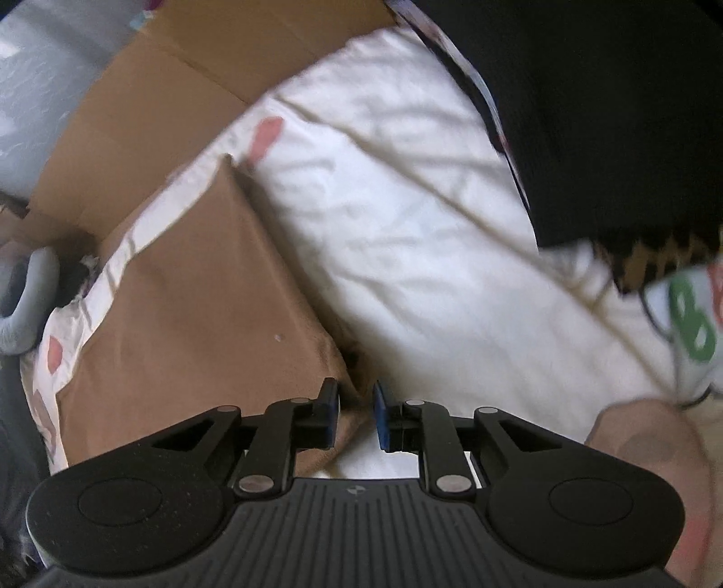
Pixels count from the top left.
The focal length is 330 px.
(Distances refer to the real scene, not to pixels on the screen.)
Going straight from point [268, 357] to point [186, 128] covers 0.39 m.
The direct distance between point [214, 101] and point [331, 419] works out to 0.46 m.
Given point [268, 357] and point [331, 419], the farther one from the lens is point [268, 357].
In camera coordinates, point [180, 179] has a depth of 0.42 m.
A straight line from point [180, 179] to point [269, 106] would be 0.18 m long.
